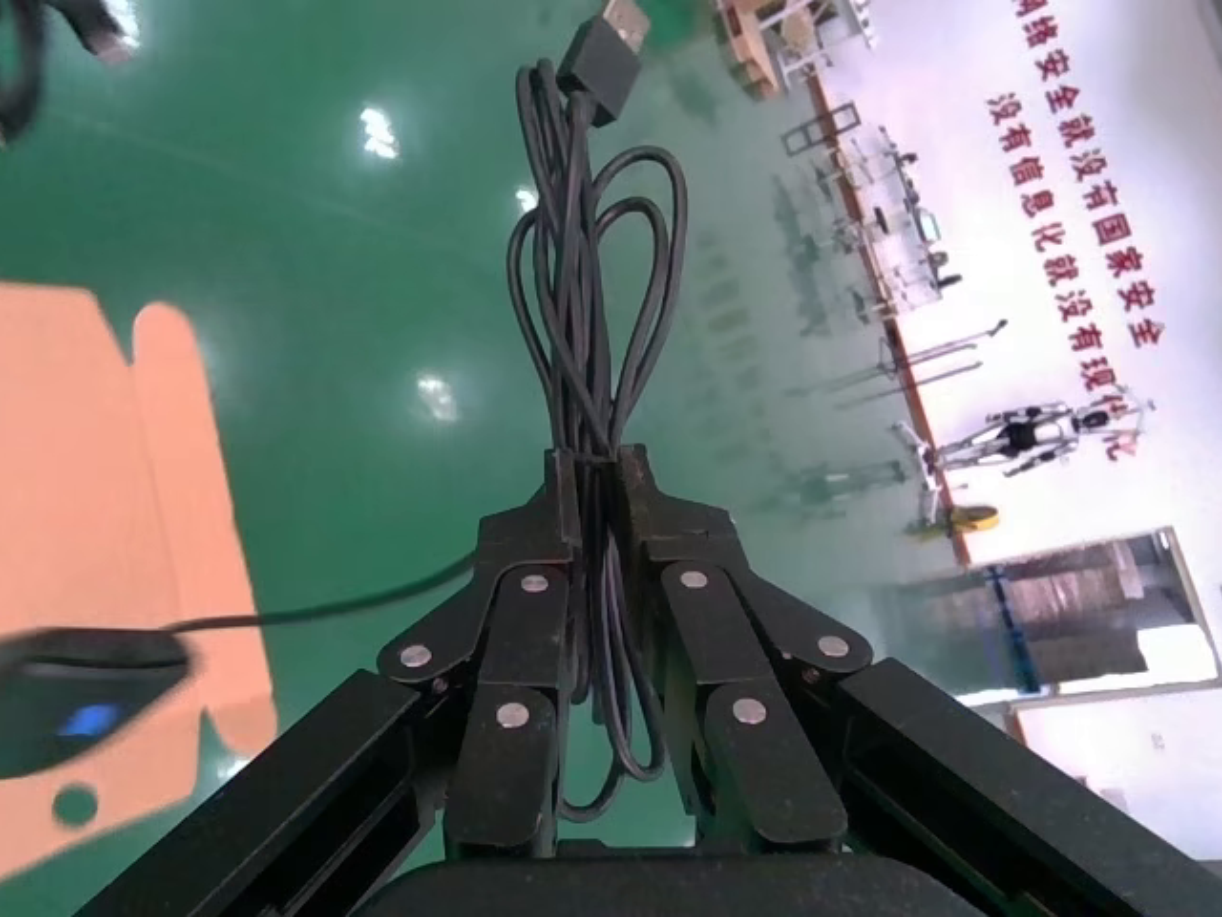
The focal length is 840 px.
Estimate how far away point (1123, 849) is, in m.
0.071
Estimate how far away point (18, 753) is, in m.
0.425
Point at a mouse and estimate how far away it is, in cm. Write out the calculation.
Position in the image: (31, 696)
Edges: (28, 633), (62, 762)
Size in the image = sqrt((62 - 28)^2 + (762 - 633)^2) = 133 px
Real size: about 7.1 cm
Depth = focal length * real size / size in the image = 840 * 7.1 / 133 = 44.8 cm
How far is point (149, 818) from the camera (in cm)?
47.0
